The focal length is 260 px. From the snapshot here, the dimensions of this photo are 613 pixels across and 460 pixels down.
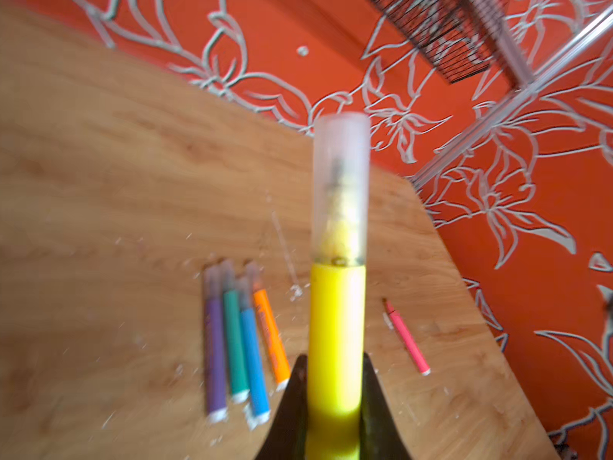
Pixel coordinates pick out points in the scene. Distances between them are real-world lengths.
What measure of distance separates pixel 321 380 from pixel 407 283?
49.9 centimetres

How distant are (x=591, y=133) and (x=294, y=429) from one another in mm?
867

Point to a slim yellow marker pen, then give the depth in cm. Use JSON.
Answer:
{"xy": [336, 331], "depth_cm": 6.5}

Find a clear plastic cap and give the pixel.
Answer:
(341, 179)

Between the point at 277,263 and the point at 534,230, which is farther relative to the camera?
the point at 534,230

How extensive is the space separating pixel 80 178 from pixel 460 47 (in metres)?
0.713

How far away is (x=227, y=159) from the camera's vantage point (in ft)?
1.368

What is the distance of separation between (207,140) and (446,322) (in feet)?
1.825

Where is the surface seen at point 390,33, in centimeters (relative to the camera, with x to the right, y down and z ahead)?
(17.2, -36.9, 49.6)

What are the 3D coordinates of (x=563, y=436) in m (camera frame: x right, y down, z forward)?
(0.576, 0.433, 0.546)

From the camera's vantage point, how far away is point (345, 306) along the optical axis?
0.065 metres

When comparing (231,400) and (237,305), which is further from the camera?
(237,305)

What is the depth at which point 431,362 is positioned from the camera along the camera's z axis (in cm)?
43.0

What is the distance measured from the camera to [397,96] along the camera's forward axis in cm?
61.4

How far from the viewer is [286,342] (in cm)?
30.9

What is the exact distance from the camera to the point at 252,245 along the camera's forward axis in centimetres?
35.7

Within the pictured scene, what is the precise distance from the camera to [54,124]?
0.298m

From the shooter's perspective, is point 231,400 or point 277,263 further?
point 277,263

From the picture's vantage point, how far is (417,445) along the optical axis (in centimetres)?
33.2
